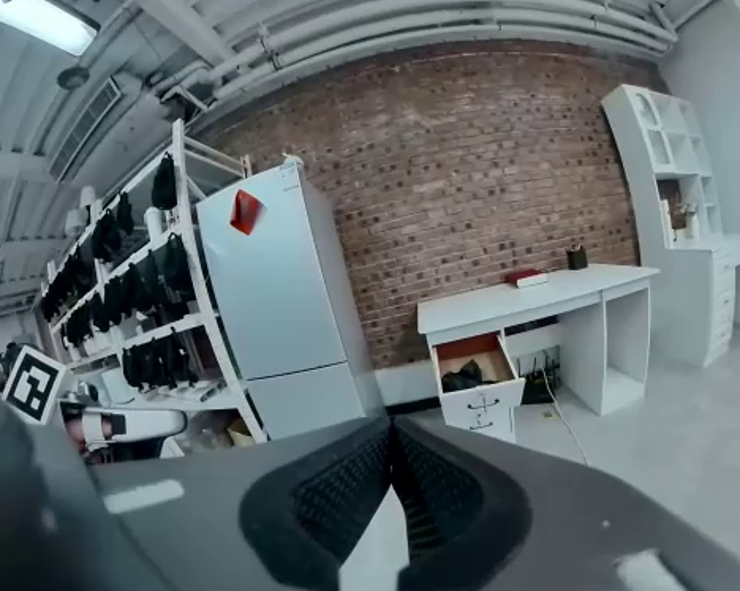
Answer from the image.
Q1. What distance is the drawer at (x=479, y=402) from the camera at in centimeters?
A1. 74 cm

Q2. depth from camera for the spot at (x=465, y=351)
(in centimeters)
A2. 102 cm

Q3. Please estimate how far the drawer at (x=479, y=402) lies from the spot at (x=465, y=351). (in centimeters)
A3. 31 cm

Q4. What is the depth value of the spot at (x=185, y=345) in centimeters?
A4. 174 cm

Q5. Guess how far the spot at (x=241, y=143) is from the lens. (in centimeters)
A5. 153 cm

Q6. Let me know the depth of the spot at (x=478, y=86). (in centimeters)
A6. 122 cm

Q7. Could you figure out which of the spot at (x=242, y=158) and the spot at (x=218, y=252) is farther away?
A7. the spot at (x=242, y=158)

